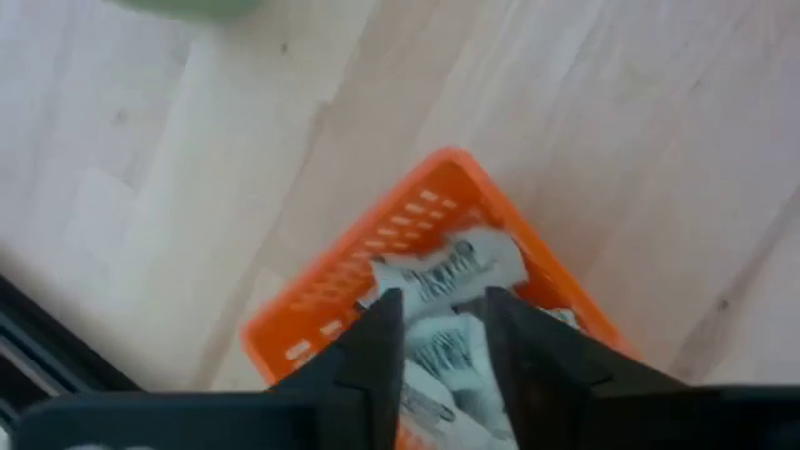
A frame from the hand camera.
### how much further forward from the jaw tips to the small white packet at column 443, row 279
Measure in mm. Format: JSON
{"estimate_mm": 30}

